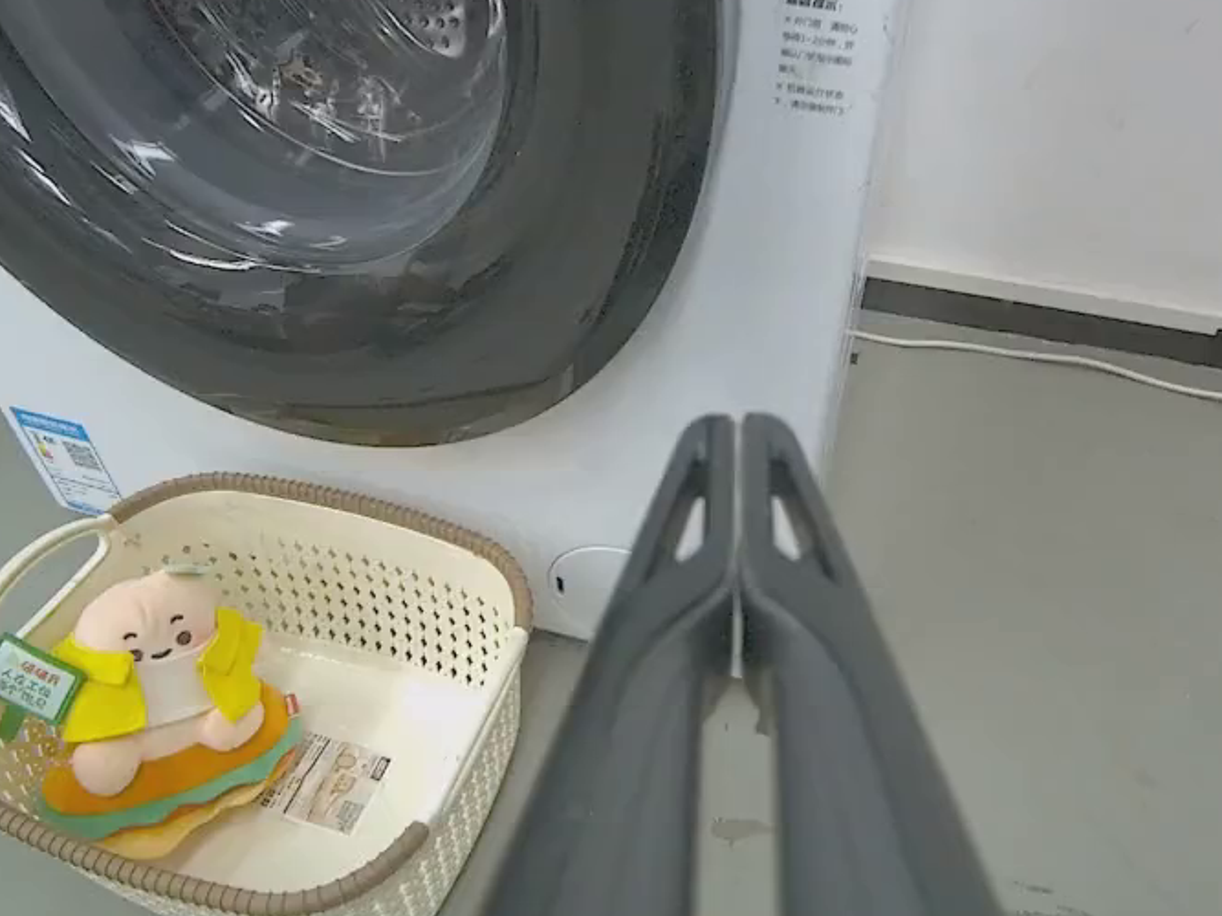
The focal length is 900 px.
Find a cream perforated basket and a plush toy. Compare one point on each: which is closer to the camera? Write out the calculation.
Cream perforated basket: pixel (381, 592), depth ≈ 61.9 cm
Plush toy: pixel (178, 730), depth ≈ 51.9 cm
Depths: 51.9 < 61.9
Closer: plush toy
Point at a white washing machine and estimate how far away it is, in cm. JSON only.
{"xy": [349, 43], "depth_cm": 48.1}
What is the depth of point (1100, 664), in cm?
69.0
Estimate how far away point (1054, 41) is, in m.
0.817
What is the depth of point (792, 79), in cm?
36.1
